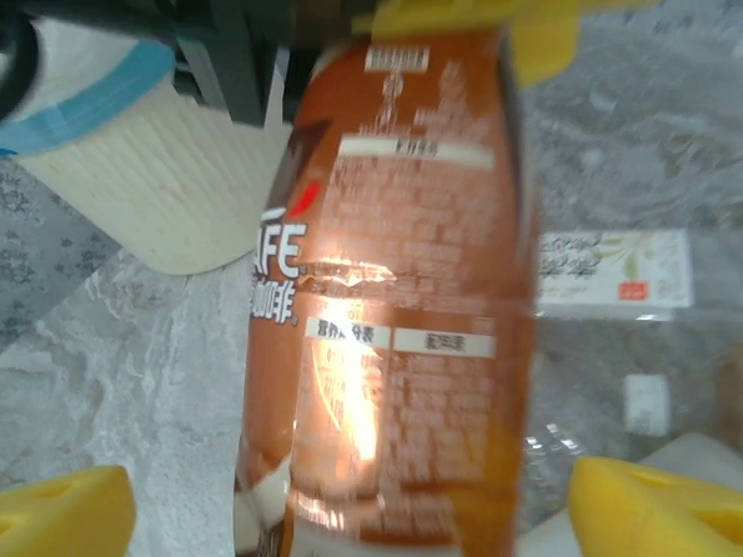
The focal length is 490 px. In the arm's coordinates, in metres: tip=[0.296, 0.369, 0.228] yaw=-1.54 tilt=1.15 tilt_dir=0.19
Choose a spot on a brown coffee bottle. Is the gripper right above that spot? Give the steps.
Brown coffee bottle: pixel (392, 325)
Going straight down, the gripper lands at: (350, 484)
Gap right in the picture: about 0.017 m
Gap up in the picture: about 0.017 m
Picture right, in the arm's axes = (cos(yaw), sin(yaw)) = (cos(-1.54), sin(-1.54)) = (0.031, -1.000)
Picture up, in the arm's axes = (-sin(yaw), cos(yaw)) = (1.000, 0.031)
Move = gap right * picture right + gap up * picture up = 0.017 * (0.031, -1.000) + 0.017 * (1.000, 0.031) = (0.018, -0.016) m
Target = tip + move = (0.296, 0.369) + (0.018, -0.016) = (0.314, 0.353) m
Distance to move = sqrt(0.018^2 + (-0.016)^2) = 0.024 m
Lined up (within 0.02 m)? 0.024 >= 0.02, so no
